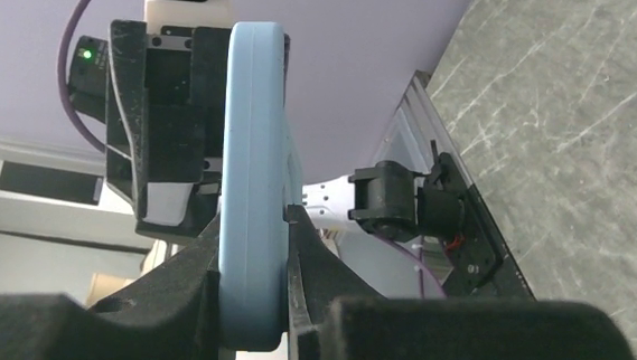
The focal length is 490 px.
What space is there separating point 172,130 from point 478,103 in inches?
18.96

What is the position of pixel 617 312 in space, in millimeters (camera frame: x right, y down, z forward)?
(248, 110, 428)

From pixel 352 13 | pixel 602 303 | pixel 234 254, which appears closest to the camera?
pixel 234 254

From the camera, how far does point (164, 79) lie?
29.9 cm

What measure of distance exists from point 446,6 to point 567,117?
13.13 inches

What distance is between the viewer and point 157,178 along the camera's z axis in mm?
301

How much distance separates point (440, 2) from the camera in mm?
759

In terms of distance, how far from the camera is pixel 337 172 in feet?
3.237

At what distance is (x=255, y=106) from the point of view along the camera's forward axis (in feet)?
0.330

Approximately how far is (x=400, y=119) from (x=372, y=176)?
0.307 meters

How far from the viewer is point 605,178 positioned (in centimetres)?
45.8

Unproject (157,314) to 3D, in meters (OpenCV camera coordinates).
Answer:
(-0.021, 0.018, 0.064)

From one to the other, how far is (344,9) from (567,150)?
40.2 centimetres

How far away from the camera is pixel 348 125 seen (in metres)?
0.910

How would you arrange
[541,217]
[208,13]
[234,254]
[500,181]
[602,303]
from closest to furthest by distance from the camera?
1. [234,254]
2. [208,13]
3. [602,303]
4. [541,217]
5. [500,181]

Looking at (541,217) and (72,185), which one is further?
(72,185)

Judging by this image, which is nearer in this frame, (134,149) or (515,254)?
(134,149)

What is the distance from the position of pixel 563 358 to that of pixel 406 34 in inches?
31.82

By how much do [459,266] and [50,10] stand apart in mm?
694

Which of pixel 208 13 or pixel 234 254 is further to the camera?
pixel 208 13

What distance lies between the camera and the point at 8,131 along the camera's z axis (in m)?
0.827

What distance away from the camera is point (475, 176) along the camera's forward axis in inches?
25.50

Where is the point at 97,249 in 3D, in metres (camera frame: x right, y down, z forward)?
(-1.561, 0.494, 3.355)
